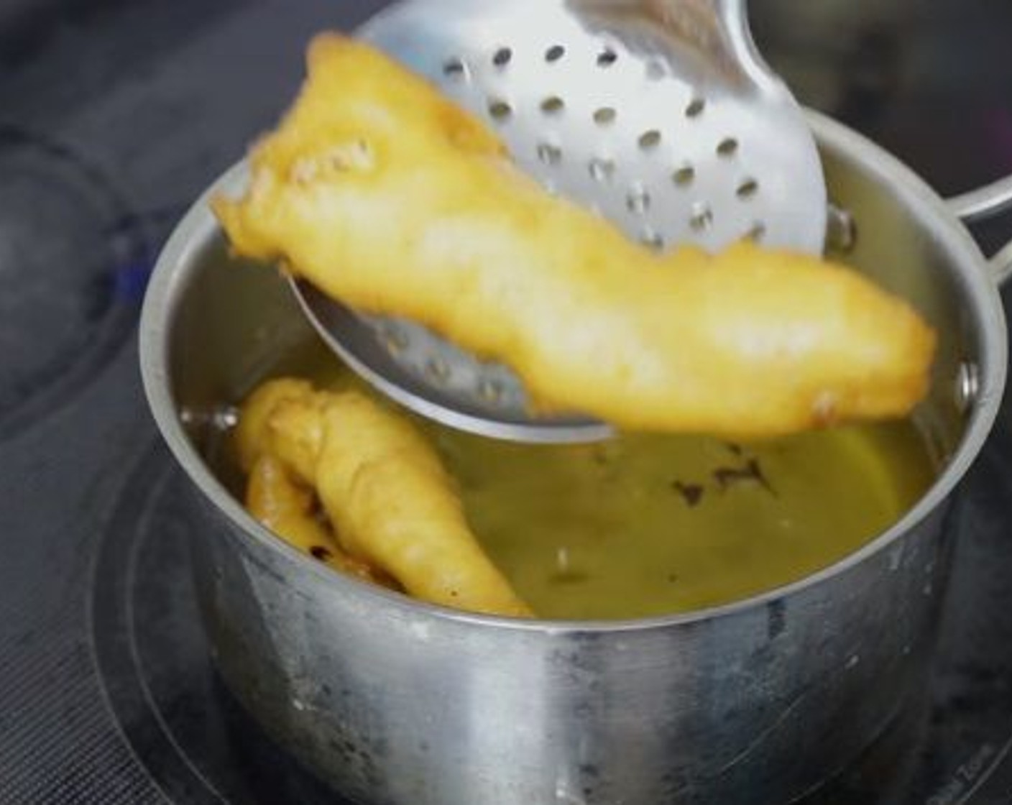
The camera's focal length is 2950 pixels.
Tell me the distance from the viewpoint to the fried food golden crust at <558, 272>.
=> approx. 54.4 cm
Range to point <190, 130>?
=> approx. 72.4 cm
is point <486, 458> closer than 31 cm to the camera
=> no
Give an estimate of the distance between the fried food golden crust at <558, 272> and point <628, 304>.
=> approx. 1.5 cm
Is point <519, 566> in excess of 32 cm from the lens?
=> yes
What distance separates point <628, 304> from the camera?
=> approx. 54.0 cm
